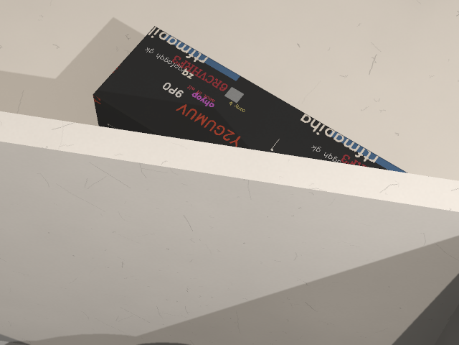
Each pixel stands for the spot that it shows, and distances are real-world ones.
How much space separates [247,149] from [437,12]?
0.265 metres

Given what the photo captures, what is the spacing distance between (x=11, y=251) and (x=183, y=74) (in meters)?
0.138

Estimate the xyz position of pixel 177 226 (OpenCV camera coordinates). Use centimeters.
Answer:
(-1.5, 1.5, 28.1)

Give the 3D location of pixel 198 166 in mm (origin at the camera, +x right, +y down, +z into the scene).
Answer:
(-8, -2, 252)

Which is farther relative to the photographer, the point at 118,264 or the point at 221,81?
the point at 221,81

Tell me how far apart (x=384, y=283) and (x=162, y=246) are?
66mm

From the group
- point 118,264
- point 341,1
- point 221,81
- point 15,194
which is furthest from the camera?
point 341,1

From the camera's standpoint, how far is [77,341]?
0.387 m

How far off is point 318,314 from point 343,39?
0.640 feet

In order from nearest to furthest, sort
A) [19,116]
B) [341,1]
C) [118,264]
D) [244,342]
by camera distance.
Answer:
[19,116] < [118,264] < [244,342] < [341,1]

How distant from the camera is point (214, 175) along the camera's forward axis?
252 millimetres

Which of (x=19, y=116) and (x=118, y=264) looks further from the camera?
(x=118, y=264)

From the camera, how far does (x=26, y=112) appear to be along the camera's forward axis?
0.459 m

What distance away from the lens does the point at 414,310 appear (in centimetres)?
30.6

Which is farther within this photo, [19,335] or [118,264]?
[19,335]

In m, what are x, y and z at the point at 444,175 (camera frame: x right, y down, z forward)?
(0.096, 0.001, 0.447)

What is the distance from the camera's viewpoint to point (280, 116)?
1.373 feet

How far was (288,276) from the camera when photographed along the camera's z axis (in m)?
0.299

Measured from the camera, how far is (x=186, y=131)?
0.414 metres

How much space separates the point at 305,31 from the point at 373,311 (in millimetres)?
204

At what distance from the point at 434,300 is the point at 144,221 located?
0.090 meters

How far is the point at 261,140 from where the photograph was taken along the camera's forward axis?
41.3 centimetres

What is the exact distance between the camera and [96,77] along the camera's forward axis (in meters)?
0.469
